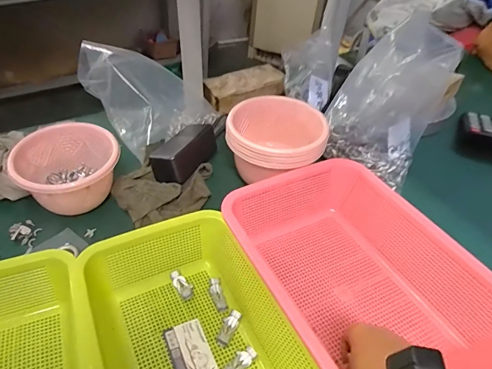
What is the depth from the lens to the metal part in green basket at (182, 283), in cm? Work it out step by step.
Edge pixels: (170, 273), (191, 296)
True size across the view ≈ 4.0 cm
Size in the image = √((191 - 170)² + (296 - 273)²) = 31 px
Focal length ≈ 340 px
Depth = focal length · true size / size in the image = 340 · 4.0 / 31 = 43.9 cm
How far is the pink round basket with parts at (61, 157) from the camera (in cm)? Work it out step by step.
Edge pixels: (6, 161), (118, 161)
True size across the view ≈ 16.9 cm
Size in the image = 118 - 6 = 112 px
Depth = focal length · true size / size in the image = 340 · 16.9 / 112 = 51.3 cm
